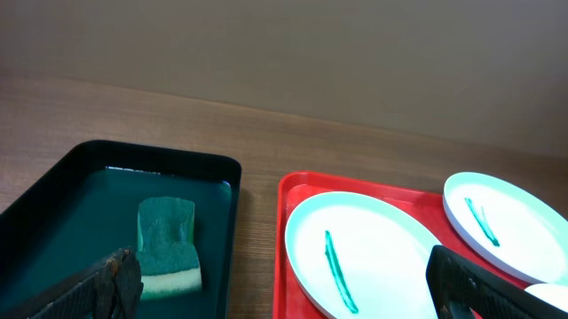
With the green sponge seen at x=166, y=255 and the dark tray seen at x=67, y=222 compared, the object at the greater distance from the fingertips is the dark tray.
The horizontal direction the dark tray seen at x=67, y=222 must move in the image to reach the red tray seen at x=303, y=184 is right.
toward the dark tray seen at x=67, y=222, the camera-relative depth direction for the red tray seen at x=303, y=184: closer
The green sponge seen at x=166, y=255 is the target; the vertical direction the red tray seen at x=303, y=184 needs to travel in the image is down.
